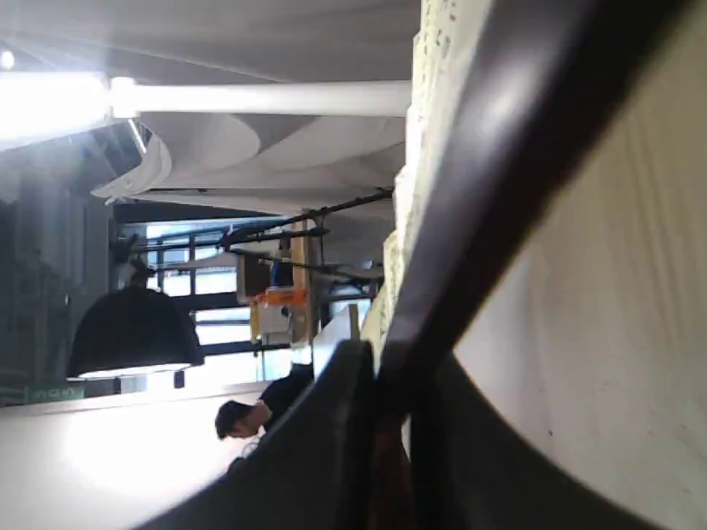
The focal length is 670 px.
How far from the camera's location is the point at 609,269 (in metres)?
0.42

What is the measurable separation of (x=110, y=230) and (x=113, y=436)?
262.5cm

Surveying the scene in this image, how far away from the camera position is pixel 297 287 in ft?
10.86

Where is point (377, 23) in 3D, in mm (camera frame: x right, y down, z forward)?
(70, -711, 1932)

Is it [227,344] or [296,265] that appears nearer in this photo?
[296,265]

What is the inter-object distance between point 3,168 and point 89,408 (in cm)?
206.6

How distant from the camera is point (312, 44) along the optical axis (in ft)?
6.74

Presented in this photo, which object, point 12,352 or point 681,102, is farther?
point 12,352

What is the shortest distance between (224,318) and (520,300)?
4.32 m

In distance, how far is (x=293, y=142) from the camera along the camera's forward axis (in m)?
2.63

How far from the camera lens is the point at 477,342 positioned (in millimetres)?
694

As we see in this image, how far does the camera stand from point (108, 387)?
4.90 meters

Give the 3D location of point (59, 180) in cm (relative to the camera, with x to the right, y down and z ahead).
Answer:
(-248.6, -72.2, 582.4)

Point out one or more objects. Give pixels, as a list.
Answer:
- rib (504, 161)

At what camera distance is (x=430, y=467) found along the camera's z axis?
0.08m

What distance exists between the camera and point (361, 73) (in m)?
2.24

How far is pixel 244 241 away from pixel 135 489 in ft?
6.22

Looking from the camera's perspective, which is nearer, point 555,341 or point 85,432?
point 555,341
